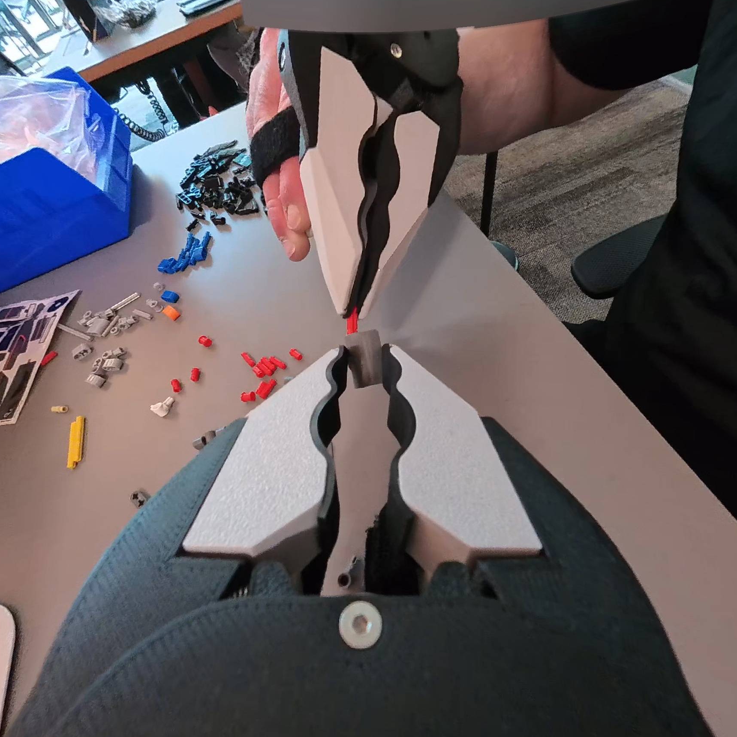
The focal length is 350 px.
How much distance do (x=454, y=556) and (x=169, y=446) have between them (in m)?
0.242

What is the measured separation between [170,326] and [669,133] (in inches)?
76.33

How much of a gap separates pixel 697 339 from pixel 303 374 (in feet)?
0.804

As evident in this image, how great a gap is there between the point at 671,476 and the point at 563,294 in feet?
3.619

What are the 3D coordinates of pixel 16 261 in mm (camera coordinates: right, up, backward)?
(-382, 114, -374)

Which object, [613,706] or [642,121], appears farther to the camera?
[642,121]

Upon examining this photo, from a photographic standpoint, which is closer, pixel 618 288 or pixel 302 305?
pixel 302 305

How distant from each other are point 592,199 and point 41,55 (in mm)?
5373

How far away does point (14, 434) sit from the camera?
0.280 meters

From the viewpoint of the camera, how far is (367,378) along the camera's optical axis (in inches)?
5.91

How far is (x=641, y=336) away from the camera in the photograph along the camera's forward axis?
0.252 m

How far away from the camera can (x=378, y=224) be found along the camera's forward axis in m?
0.161

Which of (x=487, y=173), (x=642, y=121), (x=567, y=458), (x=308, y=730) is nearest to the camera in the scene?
(x=308, y=730)

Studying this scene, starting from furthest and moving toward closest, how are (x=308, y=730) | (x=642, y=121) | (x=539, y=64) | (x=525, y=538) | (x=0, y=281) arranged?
(x=642, y=121) > (x=0, y=281) > (x=539, y=64) > (x=525, y=538) > (x=308, y=730)

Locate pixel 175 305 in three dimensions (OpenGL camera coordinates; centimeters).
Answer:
(-18.0, 5.8, -32.1)

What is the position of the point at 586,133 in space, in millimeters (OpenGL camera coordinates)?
(905, 976, -1508)

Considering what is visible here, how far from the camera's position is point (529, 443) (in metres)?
0.194

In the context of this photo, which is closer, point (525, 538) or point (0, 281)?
point (525, 538)

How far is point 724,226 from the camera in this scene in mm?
205

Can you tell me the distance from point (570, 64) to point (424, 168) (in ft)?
0.671

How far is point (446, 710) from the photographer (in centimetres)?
4.0

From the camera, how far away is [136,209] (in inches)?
16.81

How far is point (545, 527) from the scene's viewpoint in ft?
0.215
